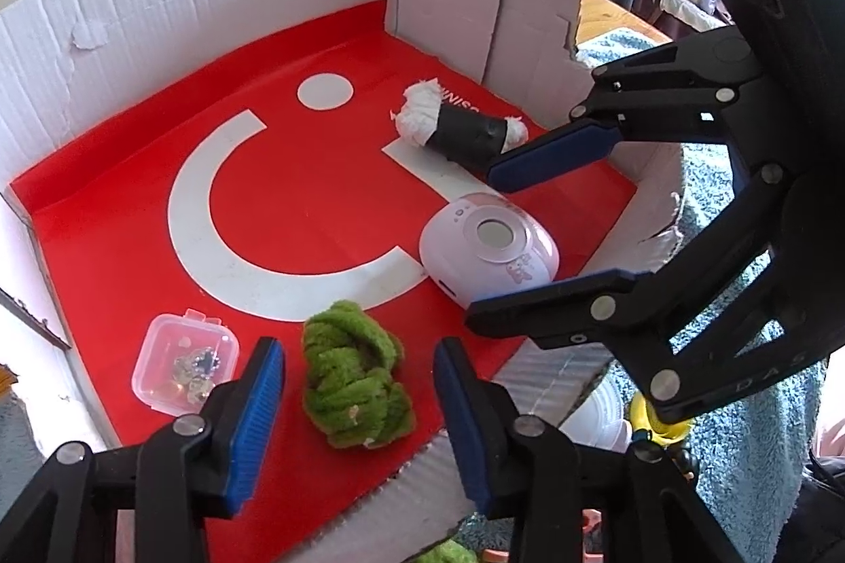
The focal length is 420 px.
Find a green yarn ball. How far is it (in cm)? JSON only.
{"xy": [355, 403], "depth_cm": 10.9}
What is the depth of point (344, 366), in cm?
11.3
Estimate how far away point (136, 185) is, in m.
0.182
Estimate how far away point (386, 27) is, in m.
0.264
